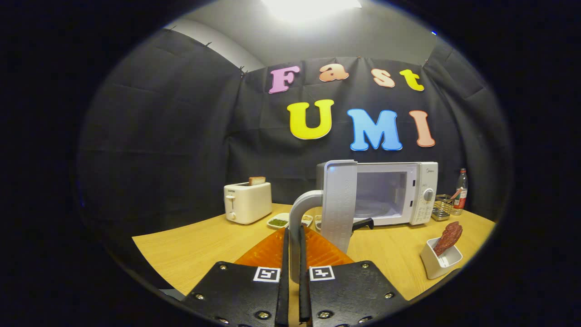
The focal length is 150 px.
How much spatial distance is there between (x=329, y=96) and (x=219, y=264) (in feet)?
3.47

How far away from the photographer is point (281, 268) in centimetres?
7.0

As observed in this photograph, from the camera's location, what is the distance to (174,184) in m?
0.62

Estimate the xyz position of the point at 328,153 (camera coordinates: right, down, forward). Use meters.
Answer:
(0.191, -0.104, 0.842)

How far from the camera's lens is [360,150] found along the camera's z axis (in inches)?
31.09

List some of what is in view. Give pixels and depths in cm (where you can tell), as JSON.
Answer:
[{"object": "white toaster", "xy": [247, 202], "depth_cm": 49.6}, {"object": "wooden table", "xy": [199, 250], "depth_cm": 27.8}, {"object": "wire rack", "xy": [442, 209]}, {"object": "small white container", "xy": [440, 262]}, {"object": "grey curved door handle", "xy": [300, 206], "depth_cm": 12.7}, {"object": "white microwave", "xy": [420, 193], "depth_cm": 31.7}]

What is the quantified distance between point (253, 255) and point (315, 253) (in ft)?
0.14

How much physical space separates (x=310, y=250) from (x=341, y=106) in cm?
95.8

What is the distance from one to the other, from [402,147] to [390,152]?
0.10 m

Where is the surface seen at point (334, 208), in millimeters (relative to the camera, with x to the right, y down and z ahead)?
(34, 39, 123)

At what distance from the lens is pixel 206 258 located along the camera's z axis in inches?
9.78

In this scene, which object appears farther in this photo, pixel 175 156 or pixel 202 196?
pixel 202 196

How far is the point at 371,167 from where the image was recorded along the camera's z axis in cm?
38.8

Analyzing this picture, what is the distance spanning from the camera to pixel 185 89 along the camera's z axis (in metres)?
0.61

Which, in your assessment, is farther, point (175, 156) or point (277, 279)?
point (175, 156)

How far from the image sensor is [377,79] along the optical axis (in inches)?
30.68

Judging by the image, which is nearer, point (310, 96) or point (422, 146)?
point (422, 146)

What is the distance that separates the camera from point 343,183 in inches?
4.80
